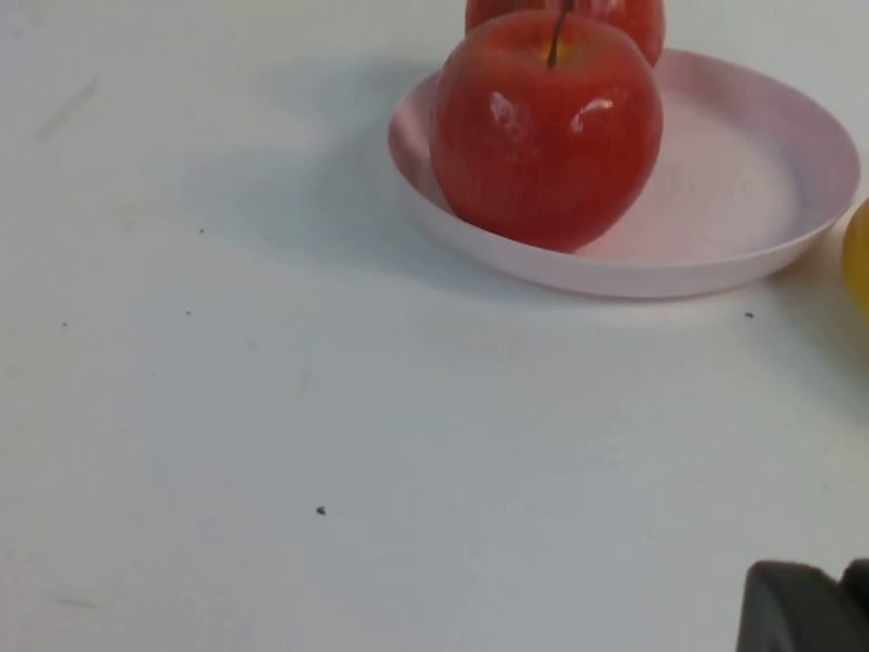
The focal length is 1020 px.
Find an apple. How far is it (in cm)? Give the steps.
Pixel: (547, 114)
Edge pixels: (437, 80), (650, 171)
Size in pixels = sqrt((650 - 437)^2 + (171 - 80)^2) = 232 px
True size: about 7.9 cm
Distance = focal length * true size / size in pixels = 1020 * 7.9 / 232 = 34.7 cm
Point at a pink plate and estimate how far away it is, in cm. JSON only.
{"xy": [757, 170], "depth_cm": 42.3}
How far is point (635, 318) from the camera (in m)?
0.354
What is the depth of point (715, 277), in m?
0.350
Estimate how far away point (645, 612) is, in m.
0.261
